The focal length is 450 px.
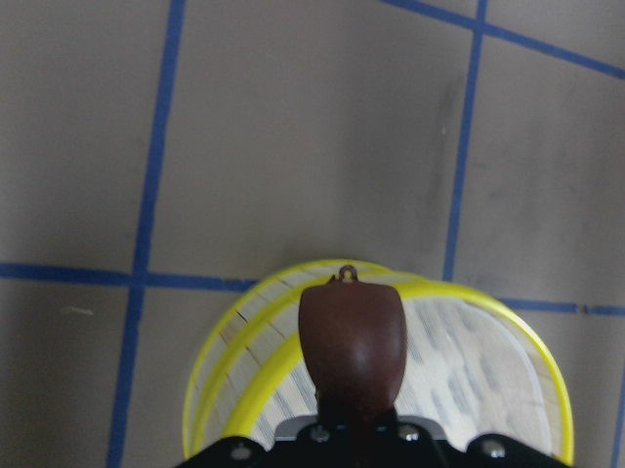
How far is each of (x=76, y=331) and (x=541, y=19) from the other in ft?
1.510

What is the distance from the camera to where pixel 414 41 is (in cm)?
36.8

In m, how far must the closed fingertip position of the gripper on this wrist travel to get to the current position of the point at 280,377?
0.063

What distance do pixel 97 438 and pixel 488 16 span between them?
1.471ft

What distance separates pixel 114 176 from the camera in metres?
0.295

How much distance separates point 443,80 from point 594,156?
18.5cm

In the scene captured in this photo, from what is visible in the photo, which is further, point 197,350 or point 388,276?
point 197,350

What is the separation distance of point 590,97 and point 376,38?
0.234 metres

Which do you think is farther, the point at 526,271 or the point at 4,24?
the point at 526,271

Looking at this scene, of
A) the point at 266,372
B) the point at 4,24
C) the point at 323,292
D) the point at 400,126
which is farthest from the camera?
the point at 400,126

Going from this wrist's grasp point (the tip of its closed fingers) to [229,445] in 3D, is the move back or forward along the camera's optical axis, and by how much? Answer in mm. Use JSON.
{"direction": "back", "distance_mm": 55}

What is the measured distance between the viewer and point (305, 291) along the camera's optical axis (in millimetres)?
148

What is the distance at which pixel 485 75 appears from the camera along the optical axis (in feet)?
1.290

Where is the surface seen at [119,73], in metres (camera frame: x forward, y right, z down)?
(0.294, -0.128, -0.104)

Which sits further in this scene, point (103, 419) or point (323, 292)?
point (103, 419)

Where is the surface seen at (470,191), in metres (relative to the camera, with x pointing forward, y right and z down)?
(0.392, 0.133, -0.036)

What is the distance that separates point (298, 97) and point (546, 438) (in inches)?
11.27

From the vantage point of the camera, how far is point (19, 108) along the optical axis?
27.5cm

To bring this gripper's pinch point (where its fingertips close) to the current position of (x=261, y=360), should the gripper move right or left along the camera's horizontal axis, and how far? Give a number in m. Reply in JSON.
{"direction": "left", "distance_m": 0.040}

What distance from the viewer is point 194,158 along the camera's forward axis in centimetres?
31.2

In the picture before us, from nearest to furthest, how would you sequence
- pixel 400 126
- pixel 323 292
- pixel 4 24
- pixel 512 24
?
pixel 323 292
pixel 4 24
pixel 400 126
pixel 512 24

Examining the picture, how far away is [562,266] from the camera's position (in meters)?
0.432

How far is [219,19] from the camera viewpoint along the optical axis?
0.314m

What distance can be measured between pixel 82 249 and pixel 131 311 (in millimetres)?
51

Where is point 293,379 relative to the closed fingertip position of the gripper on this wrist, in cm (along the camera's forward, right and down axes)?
(9.1, -2.5, 2.3)

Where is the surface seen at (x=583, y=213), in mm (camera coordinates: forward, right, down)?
(439, 260, -20)

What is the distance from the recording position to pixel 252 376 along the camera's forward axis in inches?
8.83
